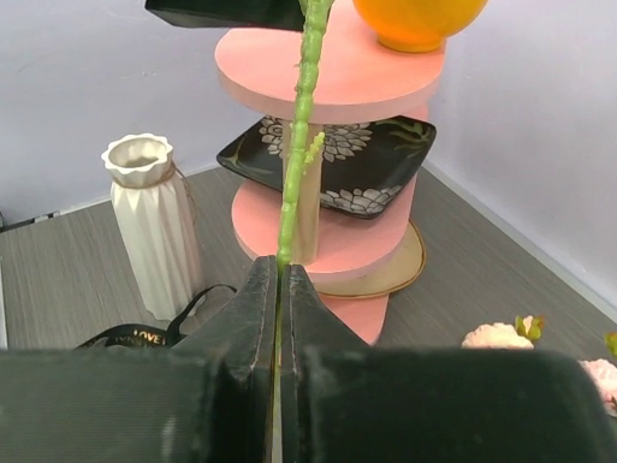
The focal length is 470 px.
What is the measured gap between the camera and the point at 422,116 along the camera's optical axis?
575 millimetres

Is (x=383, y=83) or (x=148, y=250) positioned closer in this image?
(x=383, y=83)

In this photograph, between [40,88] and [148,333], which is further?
[40,88]

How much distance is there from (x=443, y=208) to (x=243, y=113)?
0.404 meters

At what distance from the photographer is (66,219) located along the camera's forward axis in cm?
74.1

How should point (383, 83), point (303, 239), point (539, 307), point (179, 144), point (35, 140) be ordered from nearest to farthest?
1. point (383, 83)
2. point (303, 239)
3. point (539, 307)
4. point (35, 140)
5. point (179, 144)

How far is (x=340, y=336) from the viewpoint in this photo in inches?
3.43

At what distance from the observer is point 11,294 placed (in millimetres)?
631

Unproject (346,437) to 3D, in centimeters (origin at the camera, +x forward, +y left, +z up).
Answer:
(3.2, -0.3, -1.4)

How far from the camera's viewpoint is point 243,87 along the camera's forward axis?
0.320m

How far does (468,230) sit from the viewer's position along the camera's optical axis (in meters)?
0.741

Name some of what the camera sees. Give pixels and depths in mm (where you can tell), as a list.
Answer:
- green stem [304, 85]
- patterned black plate [365, 152]: 532 mm
- white ribbed vase [148, 230]: 494 mm
- pink tiered stand [328, 73]: 335 mm

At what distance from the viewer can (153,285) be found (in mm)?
556

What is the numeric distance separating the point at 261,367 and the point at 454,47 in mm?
792

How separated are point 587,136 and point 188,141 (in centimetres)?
63.5

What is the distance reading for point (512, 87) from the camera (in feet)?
2.245

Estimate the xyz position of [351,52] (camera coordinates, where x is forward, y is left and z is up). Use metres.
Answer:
(0.362, -0.033, 0.139)

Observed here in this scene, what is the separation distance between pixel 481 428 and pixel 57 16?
77.2cm
